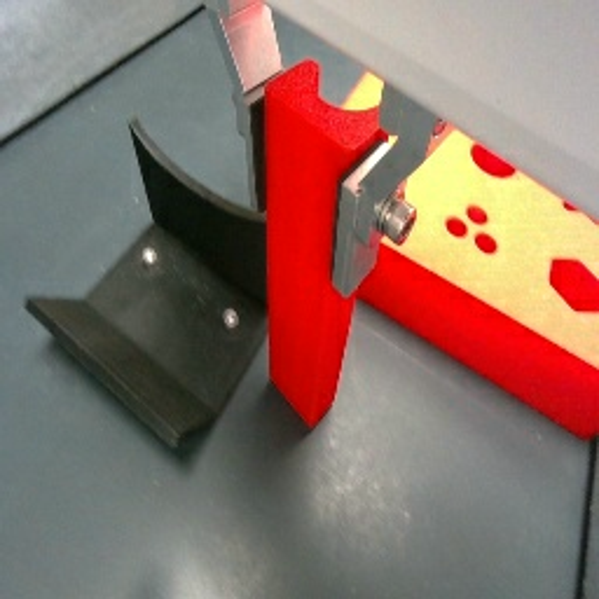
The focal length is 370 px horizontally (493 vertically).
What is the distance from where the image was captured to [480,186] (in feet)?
0.87

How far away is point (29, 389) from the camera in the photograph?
22.9cm

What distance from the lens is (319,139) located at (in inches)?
4.84

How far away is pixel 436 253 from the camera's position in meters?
0.23

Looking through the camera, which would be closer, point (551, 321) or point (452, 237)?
point (551, 321)

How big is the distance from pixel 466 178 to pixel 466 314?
0.09 meters

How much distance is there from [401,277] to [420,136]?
151 millimetres

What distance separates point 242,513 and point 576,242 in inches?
10.00

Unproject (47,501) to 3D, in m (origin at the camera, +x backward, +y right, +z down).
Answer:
(-0.200, -0.136, 0.084)

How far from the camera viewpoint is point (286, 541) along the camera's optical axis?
198 mm

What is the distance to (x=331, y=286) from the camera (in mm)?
160

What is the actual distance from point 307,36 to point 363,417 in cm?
38.2

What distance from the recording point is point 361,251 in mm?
136

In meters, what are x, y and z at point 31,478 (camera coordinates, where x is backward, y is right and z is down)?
(-0.205, -0.148, 0.076)

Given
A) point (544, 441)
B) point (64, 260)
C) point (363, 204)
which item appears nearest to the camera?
point (363, 204)

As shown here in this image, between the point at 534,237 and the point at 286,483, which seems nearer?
the point at 286,483

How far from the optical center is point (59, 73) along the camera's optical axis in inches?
14.20

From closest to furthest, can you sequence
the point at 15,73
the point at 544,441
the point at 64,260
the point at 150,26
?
the point at 544,441, the point at 64,260, the point at 15,73, the point at 150,26

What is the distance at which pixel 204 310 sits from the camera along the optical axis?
0.837 ft

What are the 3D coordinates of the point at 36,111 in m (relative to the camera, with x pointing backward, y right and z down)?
(-0.346, -0.246, -0.136)

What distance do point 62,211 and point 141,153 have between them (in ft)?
0.34

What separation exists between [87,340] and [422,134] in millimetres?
199
